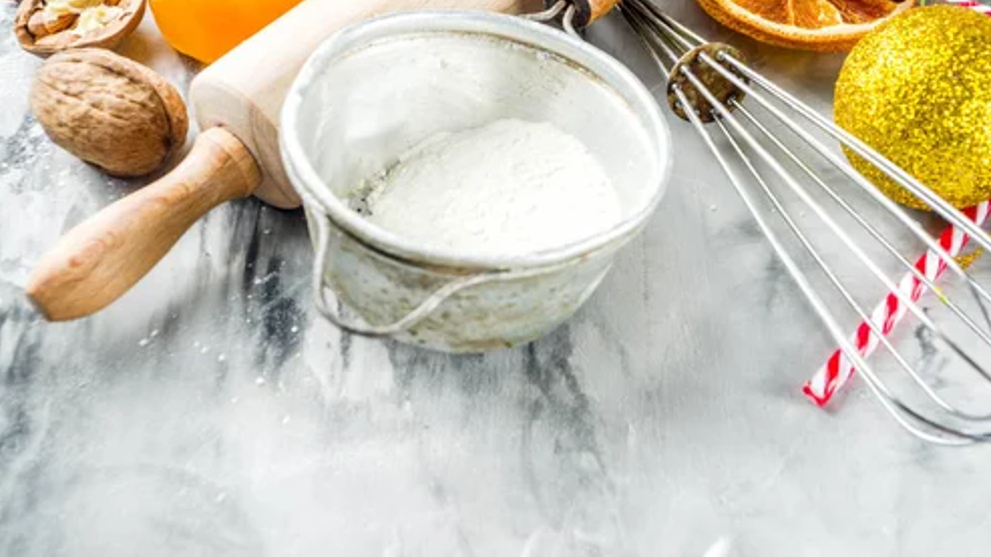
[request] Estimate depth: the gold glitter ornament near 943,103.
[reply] Approximately 392 mm.
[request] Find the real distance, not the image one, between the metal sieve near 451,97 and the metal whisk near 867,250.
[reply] Approximately 131 mm.
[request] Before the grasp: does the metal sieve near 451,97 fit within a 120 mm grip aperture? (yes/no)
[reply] Yes.
